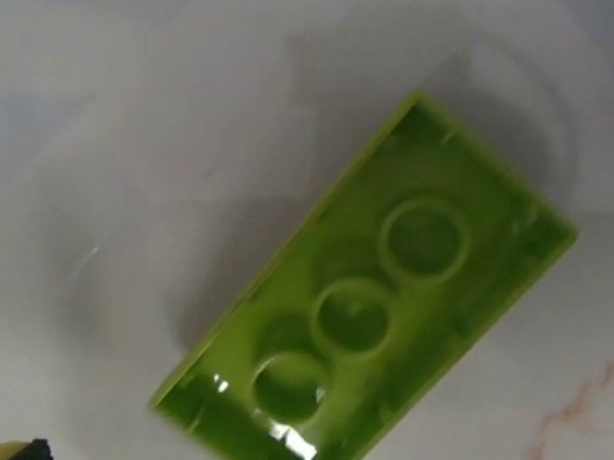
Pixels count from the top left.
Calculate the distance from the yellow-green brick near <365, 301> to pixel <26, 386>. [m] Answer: Approximately 0.064 m.
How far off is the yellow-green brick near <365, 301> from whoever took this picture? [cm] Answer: Approximately 10.0 cm.
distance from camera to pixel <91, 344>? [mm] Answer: 113 mm from the camera.
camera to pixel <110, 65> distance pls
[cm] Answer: Looks like 10.2 cm.
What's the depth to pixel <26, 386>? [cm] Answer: 11.6 cm, roughly.
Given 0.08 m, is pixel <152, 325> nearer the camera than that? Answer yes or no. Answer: No.
